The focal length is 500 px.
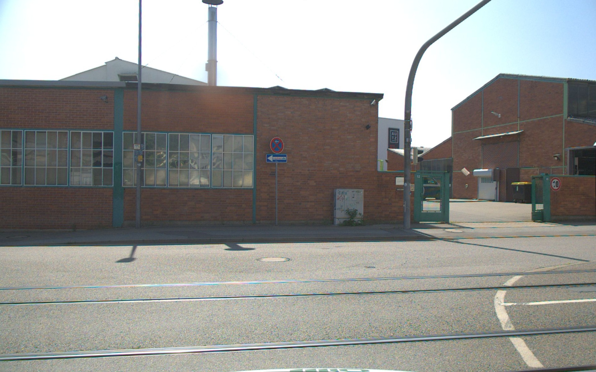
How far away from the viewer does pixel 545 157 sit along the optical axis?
32.2 m

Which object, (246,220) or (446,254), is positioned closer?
(446,254)

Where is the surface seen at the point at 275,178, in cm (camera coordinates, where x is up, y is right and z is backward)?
(16, -106, -1960)

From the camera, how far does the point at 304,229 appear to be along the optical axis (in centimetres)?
1833

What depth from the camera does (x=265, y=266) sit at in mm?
9890

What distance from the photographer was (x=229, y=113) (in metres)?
19.3

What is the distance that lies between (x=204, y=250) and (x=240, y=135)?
7080 millimetres

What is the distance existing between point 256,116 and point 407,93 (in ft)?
19.1

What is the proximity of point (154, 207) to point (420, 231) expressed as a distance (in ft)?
32.4

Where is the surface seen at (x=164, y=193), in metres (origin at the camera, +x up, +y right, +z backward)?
(-0.37, -5.19, -18.89)

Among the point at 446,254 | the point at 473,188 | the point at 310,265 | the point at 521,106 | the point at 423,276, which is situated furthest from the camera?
the point at 473,188

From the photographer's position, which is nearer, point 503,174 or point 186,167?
point 186,167

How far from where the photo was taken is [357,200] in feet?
65.1

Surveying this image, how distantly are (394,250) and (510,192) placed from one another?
84.0ft

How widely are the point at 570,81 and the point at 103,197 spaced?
27.3 metres

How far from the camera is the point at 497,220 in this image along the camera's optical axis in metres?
22.4

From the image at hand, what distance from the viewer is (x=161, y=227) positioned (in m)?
18.5

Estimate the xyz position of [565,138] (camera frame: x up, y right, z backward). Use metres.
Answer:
(2.59, 16.08, -30.66)

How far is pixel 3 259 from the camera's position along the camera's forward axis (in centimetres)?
1111

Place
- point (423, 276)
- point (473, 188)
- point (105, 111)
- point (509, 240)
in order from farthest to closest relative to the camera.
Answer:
point (473, 188) > point (105, 111) > point (509, 240) > point (423, 276)

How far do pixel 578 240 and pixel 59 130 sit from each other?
60.4 feet

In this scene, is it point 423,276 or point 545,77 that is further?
point 545,77

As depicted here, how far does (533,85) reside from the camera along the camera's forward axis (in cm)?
3327
